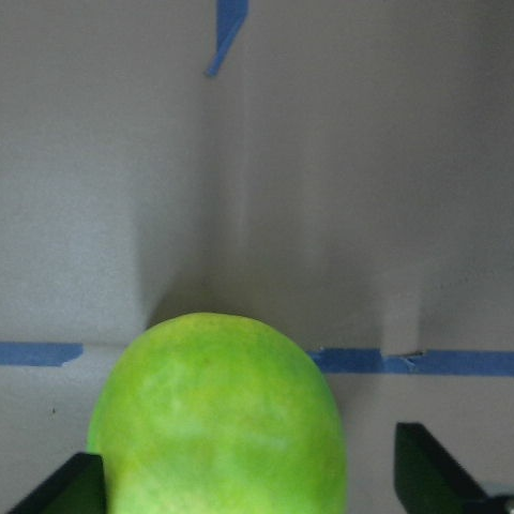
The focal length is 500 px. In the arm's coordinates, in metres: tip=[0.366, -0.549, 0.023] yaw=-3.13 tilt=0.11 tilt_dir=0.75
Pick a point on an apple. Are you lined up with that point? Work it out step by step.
Apple: at (217, 419)
Going straight down, the gripper lands at: (241, 396)
Gap right in the image ≈ -0.006 m
Gap up in the image ≈ 0.024 m, after correcting for the viewing angle (in raw pixels, the point is below the landing spot)
Image right, in the arm's axes = (cos(yaw), sin(yaw)) = (cos(-3.13), sin(-3.13)) = (-1.000, -0.012)
Image up, in the arm's axes = (-sin(yaw), cos(yaw)) = (0.012, -1.000)
Move = gap right × image right + gap up × image up = -0.006 × (-1.000, -0.012) + 0.024 × (0.012, -1.000) = (0.006, -0.024) m
New position = tip + move = (0.366, -0.549) + (0.006, -0.024) = (0.372, -0.573) m
Distance to move = √(0.006² + (-0.024)²) = 0.025 m
Lined up (within 0.02 m)? 0.025 ≥ 0.02, so no
